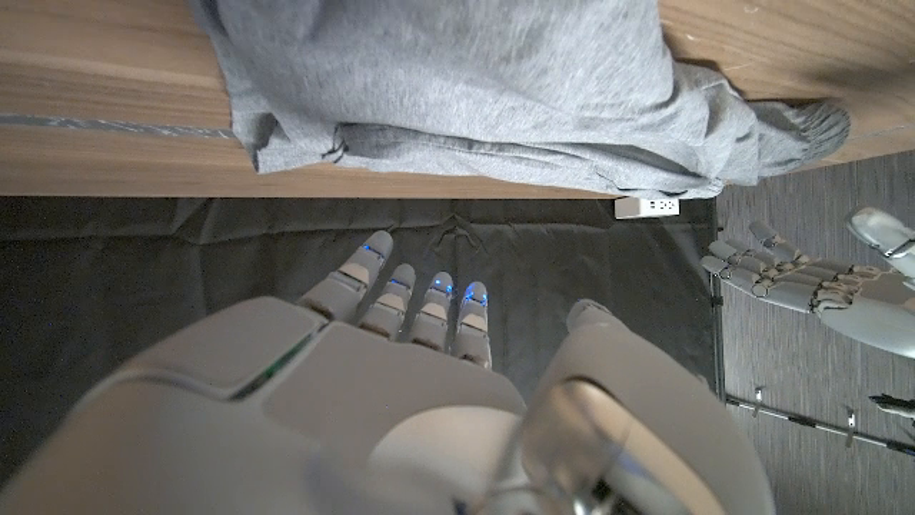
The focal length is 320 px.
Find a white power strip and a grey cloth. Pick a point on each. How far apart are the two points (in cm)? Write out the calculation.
White power strip: at (631, 208), depth ≈ 74.7 cm
Grey cloth: at (405, 93), depth ≈ 16.7 cm
Gap in the image plane ≈ 44.9 cm
Depth gap = 74.7 − 16.7 = 58.0 cm
Straight-line distance = √(gap in the image plane² + depth gap²) = √(44.9² + 58.0²) = 73.3 cm
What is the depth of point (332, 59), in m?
0.131
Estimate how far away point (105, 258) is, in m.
0.403
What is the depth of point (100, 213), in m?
0.401
